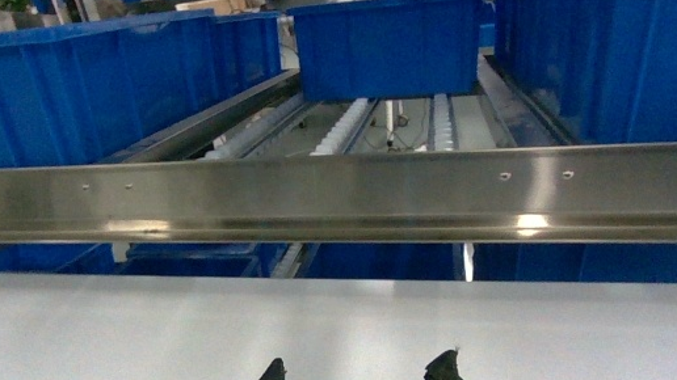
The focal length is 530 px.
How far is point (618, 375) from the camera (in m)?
0.480
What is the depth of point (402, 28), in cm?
91.2
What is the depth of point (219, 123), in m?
0.901
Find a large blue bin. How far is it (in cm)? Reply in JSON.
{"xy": [68, 95], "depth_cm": 58.4}
